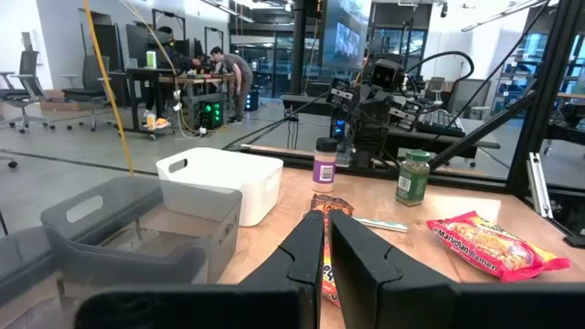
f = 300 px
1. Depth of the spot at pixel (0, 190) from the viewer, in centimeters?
225.0 cm
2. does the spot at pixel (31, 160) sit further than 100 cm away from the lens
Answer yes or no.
Yes
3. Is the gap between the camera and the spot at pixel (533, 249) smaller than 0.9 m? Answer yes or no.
Yes
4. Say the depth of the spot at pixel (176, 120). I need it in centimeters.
470.7 cm
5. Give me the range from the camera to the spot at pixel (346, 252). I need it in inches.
3.2 in
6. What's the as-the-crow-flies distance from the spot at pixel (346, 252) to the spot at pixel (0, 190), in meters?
3.145 m
